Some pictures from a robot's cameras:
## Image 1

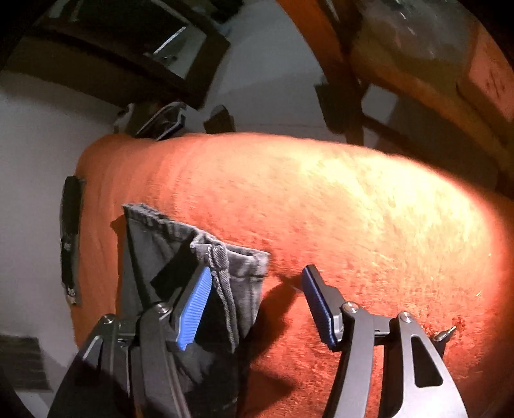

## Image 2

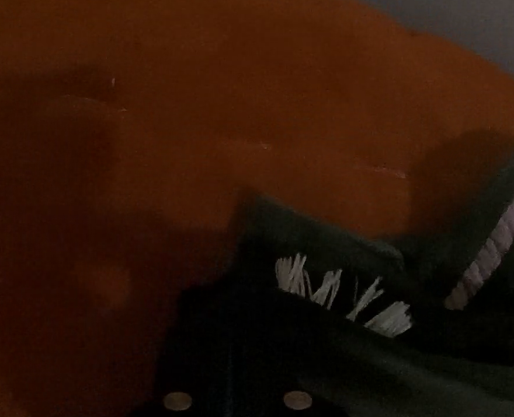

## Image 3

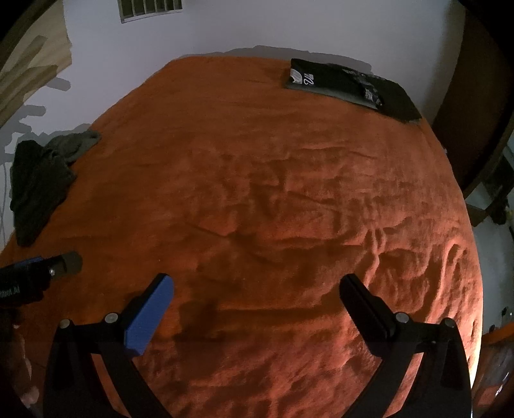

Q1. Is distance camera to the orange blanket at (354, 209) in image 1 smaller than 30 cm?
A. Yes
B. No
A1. A

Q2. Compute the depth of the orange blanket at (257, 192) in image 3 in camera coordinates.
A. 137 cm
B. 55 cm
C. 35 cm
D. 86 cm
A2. C

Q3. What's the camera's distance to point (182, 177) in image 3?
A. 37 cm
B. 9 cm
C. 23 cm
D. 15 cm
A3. A

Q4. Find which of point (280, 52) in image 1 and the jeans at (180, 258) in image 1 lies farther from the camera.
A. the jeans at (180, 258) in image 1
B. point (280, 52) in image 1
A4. B

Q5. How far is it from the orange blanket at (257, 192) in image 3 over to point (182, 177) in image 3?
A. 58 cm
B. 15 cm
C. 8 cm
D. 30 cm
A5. B

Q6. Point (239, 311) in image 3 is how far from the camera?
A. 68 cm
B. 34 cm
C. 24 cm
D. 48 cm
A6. C

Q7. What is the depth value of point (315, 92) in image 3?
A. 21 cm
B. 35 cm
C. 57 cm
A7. C

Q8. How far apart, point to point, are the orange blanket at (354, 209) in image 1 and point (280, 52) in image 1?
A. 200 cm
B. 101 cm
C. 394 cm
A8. B

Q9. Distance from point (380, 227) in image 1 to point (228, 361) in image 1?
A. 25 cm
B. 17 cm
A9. B

